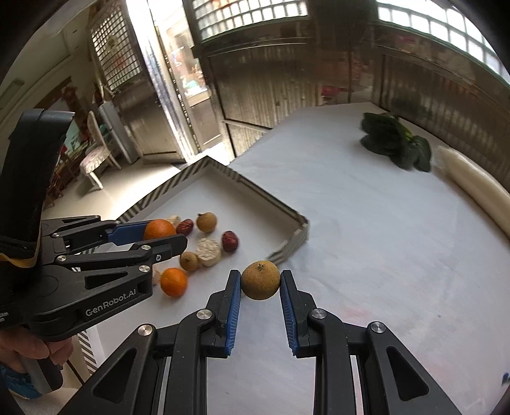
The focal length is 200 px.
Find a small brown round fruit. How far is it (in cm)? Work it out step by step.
Pixel: (261, 277)
Edges: (241, 280), (280, 280)
Size in pixels = 280 - 241 = 39 px
Real size ≈ 2.3 cm
Depth = focal length · real size / size in pixels = 200 · 2.3 / 39 = 11.8 cm
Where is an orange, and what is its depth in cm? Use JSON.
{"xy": [174, 278], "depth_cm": 19.6}
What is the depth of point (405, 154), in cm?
26.6
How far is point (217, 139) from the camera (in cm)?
199.8
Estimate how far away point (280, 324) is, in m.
0.177
